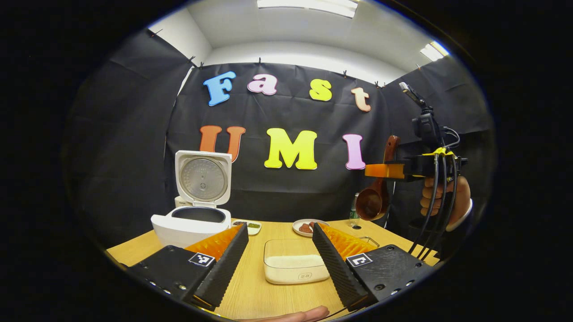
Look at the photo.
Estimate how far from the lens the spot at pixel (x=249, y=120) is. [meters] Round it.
0.87 m
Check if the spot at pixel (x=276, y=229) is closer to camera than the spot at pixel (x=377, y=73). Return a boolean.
True
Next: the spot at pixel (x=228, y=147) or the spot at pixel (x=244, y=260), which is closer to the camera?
The spot at pixel (x=244, y=260)
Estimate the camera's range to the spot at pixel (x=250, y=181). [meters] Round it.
0.83 m
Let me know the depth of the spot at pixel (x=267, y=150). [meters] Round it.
0.86 m
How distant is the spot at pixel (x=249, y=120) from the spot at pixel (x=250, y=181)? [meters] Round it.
0.44 m
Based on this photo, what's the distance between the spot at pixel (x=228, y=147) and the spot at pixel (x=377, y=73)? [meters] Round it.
1.49 m
